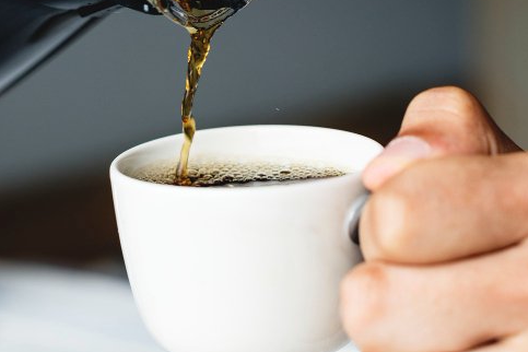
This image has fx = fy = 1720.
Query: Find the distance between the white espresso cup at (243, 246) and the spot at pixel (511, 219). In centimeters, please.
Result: Approx. 6.4 cm
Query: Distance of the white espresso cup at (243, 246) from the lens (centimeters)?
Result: Approx. 40.7 cm
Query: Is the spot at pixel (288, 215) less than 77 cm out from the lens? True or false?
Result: True
